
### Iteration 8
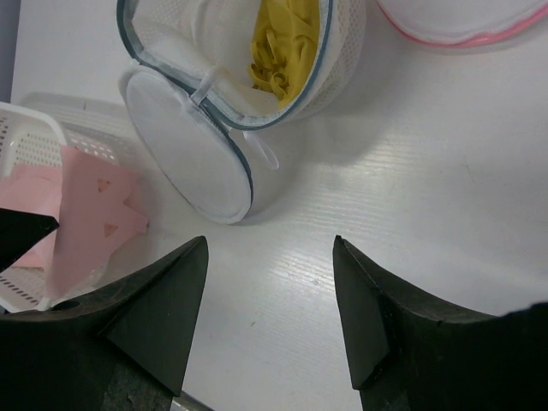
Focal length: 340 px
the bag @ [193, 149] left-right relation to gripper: left
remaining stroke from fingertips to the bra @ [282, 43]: 21.2 centimeters
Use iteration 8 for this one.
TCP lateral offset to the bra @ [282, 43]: right by 0.5 centimeters

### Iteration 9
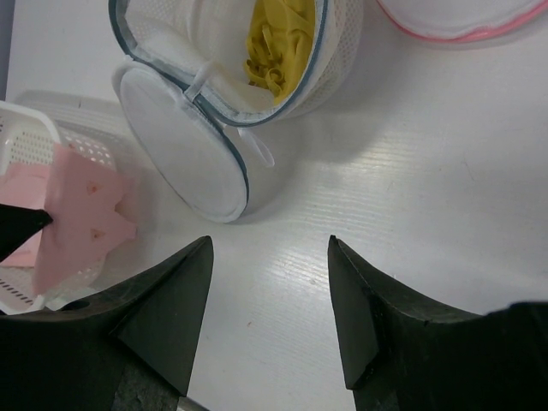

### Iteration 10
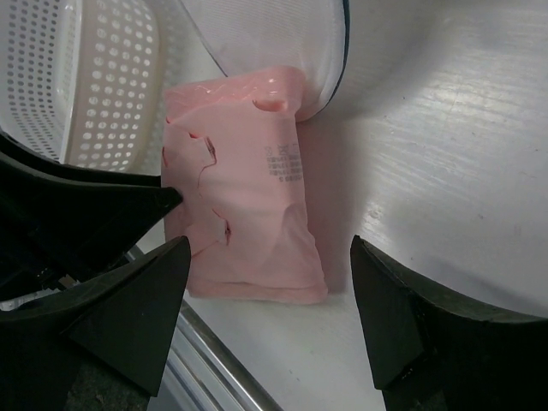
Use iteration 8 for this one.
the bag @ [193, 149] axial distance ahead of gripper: 13.7 centimeters

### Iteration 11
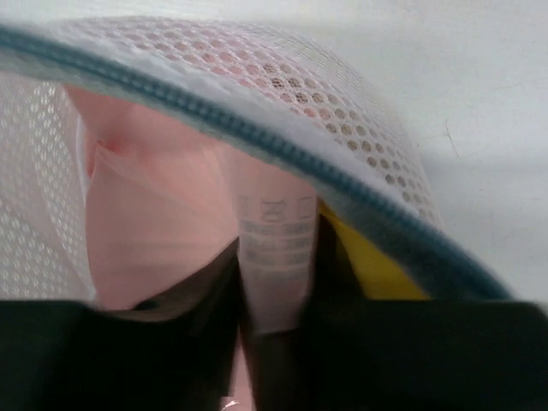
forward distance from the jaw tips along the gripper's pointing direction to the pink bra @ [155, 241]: 2.4 centimeters
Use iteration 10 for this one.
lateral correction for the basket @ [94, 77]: left by 16.0 centimeters
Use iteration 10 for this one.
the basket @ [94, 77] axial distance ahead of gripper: 19.1 centimeters
